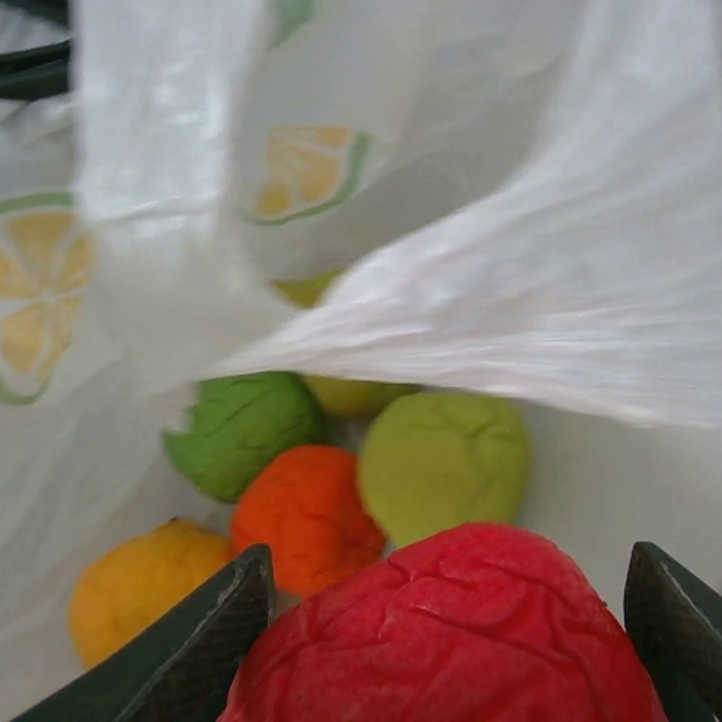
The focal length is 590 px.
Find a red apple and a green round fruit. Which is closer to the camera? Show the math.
Red apple: pixel (442, 662), depth: about 6.1 cm
Green round fruit: pixel (238, 430), depth: about 24.6 cm
Comparison: 6.1 < 24.6
Closer: red apple
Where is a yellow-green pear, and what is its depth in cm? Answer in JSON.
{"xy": [442, 459], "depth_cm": 19.4}
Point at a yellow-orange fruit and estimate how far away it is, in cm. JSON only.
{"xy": [139, 584], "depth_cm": 22.0}
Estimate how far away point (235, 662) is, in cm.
7.7
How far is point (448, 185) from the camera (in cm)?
33.1
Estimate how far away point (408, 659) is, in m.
0.062
